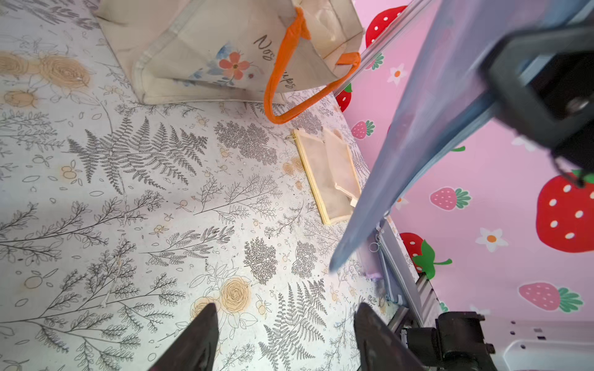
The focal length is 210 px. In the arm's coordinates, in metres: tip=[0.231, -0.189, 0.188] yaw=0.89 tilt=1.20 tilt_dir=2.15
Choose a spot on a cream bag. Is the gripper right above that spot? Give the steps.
Cream bag: at (209, 48)
Going straight down, the gripper lands at: (179, 333)
Offset right in the image ~ -0.075 m (as if seen from straight overhead; perspective puts the point's pixel right of the landing spot)
Offset up in the image ~ 0.272 m
Image right, in the arm's axes = (cos(yaw), sin(yaw)) = (cos(0.89), sin(0.89)) = (0.629, 0.777)
Image up, in the arm's axes = (-sin(yaw), cos(yaw)) = (-0.777, 0.629)
Move = offset right * image right + offset up * image up = -0.075 * (0.629, 0.777) + 0.272 * (-0.777, 0.629) = (-0.259, 0.113) m
Goal = tip + move = (0.231, -0.189) + (-0.259, 0.113) = (-0.028, -0.076) m
Length of the move = sqrt((-0.259)**2 + 0.113**2) = 0.283 m
Lined up (within 0.02 m)? 0.283 >= 0.02, so no
